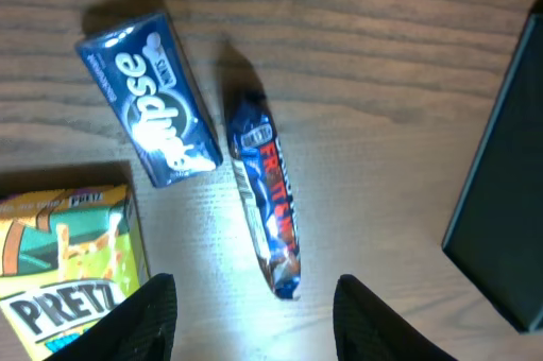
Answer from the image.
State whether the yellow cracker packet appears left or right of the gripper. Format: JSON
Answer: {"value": "left"}
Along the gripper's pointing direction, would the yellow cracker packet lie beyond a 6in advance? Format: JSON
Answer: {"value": false}
